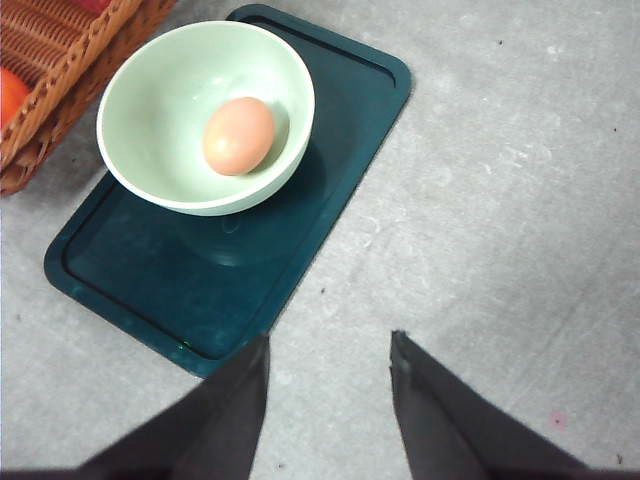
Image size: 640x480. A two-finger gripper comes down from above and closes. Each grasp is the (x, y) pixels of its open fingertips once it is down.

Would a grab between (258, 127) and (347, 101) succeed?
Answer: Yes

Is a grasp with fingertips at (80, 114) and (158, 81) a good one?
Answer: No

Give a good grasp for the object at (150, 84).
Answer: [[111, 187], [214, 137]]

